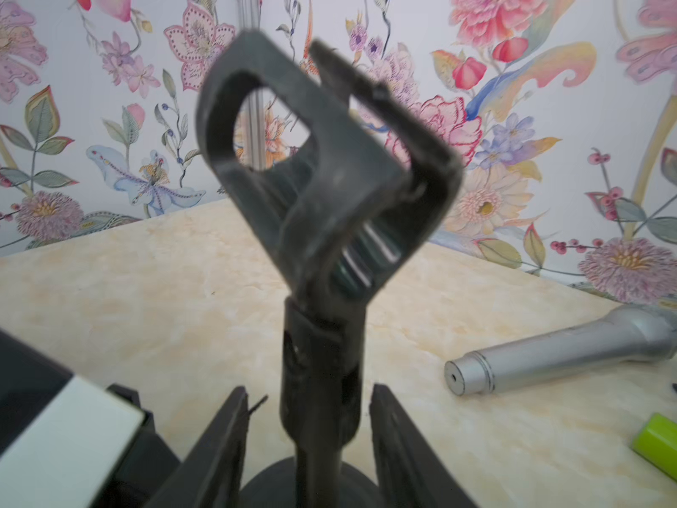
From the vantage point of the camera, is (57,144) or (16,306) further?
(57,144)

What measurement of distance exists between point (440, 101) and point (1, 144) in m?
0.69

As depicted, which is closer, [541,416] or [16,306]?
[541,416]

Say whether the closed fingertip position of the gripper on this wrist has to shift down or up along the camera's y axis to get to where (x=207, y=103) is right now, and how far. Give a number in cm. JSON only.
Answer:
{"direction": "up", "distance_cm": 8.1}

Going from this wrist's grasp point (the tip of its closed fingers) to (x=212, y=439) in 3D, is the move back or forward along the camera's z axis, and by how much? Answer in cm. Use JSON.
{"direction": "back", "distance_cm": 2.7}

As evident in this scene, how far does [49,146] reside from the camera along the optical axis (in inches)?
16.31

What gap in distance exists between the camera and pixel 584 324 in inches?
11.66

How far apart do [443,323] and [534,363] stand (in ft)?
0.32

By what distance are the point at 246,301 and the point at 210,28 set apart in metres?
0.56

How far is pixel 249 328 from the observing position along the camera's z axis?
0.992ft

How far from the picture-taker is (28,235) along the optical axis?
0.42m

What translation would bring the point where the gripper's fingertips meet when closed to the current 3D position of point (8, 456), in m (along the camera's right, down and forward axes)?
(-0.061, -0.007, -0.041)

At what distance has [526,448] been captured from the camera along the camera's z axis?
0.770 feet

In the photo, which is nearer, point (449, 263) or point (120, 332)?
point (120, 332)

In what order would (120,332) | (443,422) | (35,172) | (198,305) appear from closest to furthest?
(443,422)
(120,332)
(198,305)
(35,172)

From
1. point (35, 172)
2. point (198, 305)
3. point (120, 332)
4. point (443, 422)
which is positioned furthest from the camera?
point (35, 172)

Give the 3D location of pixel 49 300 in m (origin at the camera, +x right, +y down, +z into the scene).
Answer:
(-0.346, 0.053, 0.306)

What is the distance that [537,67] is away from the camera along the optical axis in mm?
402

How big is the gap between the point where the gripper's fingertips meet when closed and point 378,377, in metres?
0.19

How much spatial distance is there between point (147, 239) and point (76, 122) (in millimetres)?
221

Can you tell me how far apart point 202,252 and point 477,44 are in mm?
506

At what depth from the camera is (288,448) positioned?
0.21 meters

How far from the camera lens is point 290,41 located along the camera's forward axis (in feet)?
1.96

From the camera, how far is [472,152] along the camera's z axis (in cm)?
47.6

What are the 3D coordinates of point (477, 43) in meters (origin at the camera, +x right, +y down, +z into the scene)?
(0.200, -0.286, 0.427)

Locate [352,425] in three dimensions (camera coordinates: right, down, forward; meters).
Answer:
(0.003, 0.047, 0.086)
